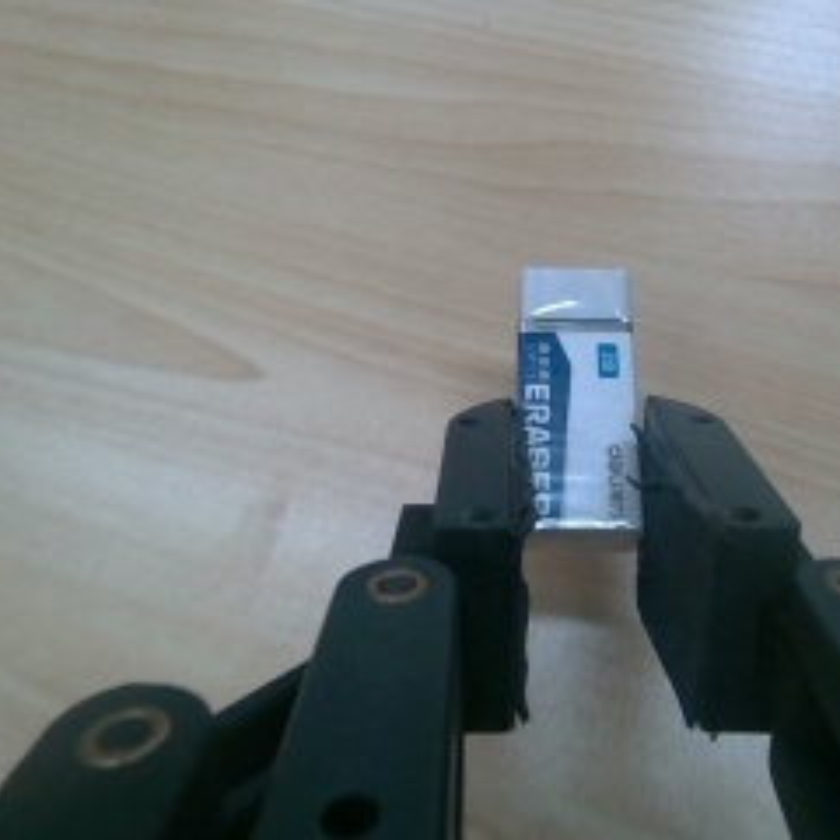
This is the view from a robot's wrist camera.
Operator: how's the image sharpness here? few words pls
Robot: Soft, slightly blurry
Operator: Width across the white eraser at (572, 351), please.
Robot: Approx. 1.5 cm.
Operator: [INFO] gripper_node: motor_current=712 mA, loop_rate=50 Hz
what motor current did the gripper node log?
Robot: The gripper node logged a motor current of 712 mA.
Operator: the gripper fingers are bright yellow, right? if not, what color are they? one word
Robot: Black
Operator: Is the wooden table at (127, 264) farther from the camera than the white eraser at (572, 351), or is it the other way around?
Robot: The wooden table.
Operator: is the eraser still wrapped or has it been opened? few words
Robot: Still wrapped
